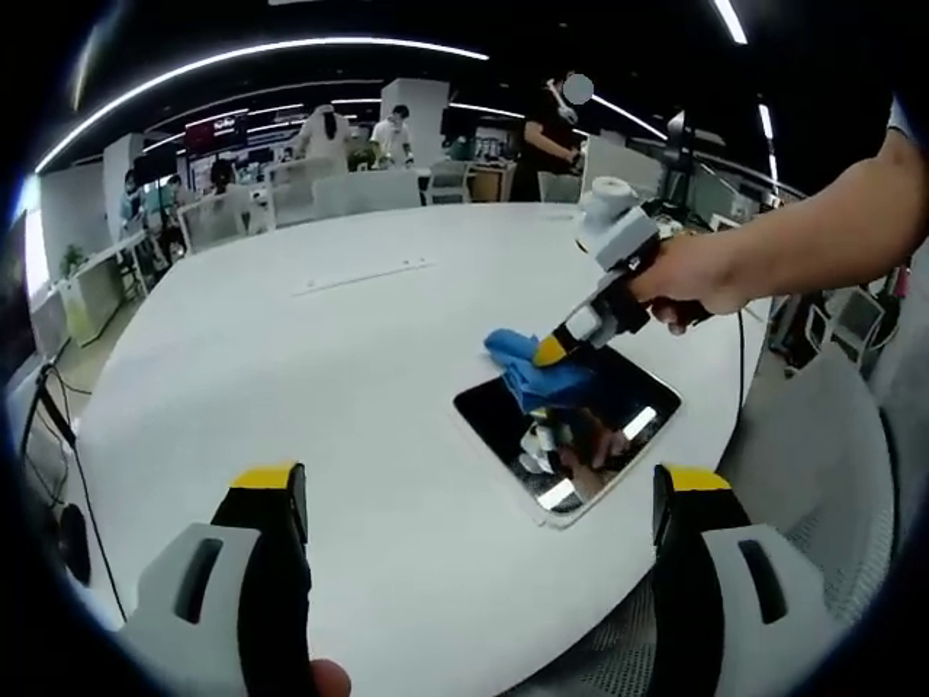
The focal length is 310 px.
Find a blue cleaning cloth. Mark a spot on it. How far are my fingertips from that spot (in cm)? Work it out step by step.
Where the fingertips would meet: pixel (471, 462), depth ≈ 12.4 cm
Blue cleaning cloth: pixel (562, 384), depth ≈ 30.7 cm
Forward = object depth - fingertip depth = 30.7 - 12.4 = 18.3 cm
Right of the fingertips ≈ 9.0 cm
Down from the fingertips ≈ -0.9 cm
Straight-line distance = sqrt(forward^2 + right^2 + down^2) = sqrt(18.3^2 + 9.0^2 + (-0.9)^2) = 20.4 cm
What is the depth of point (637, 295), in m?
0.234
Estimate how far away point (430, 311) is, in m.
0.467
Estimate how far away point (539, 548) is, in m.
0.190
